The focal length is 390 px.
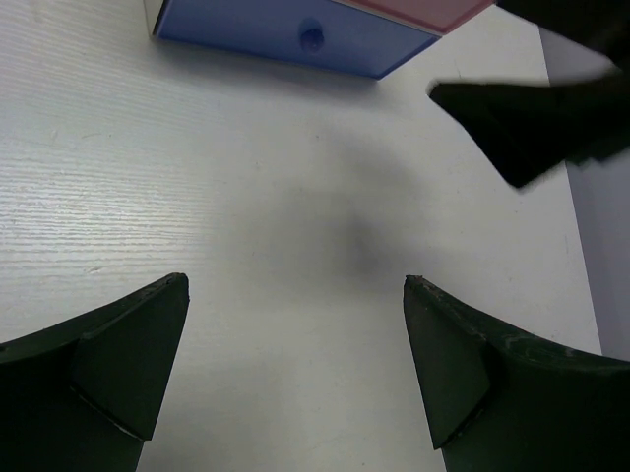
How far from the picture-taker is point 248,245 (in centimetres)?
28.5

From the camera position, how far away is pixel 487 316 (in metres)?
0.10

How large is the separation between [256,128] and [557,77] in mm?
656

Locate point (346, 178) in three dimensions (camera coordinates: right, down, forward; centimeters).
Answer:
(3.5, -5.6, 35.1)

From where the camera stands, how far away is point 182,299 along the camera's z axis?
14.5 cm

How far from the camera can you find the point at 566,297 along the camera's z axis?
1.838ft

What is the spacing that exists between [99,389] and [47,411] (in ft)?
0.06

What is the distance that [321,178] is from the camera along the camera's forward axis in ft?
1.10

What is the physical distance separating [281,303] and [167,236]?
0.314 feet

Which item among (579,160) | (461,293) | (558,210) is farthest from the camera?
(558,210)

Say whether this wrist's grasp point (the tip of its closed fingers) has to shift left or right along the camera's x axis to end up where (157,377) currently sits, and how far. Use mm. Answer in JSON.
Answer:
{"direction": "left", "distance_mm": 42}

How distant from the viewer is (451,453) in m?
0.10

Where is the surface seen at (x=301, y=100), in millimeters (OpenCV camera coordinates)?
(-5, -122, 337)

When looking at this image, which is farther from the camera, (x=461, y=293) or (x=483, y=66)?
(x=483, y=66)

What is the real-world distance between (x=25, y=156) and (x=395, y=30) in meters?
0.28

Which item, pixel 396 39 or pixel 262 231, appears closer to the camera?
pixel 262 231

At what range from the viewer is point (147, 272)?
0.24m

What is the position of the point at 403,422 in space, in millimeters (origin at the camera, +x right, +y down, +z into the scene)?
(84, 161, 339)

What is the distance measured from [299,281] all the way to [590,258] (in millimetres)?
579

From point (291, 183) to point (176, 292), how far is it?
0.632 ft

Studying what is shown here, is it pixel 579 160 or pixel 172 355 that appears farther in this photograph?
pixel 579 160

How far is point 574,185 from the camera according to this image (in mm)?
655

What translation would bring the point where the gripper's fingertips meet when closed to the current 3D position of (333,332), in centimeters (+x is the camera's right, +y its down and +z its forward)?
(2.6, 5.9, 16.4)

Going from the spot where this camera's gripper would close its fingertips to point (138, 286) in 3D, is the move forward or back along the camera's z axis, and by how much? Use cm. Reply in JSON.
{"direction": "forward", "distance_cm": 8.8}

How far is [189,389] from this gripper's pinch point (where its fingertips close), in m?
0.14

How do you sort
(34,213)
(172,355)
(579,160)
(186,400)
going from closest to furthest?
(172,355), (579,160), (34,213), (186,400)

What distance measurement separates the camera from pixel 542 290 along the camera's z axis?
1.715ft
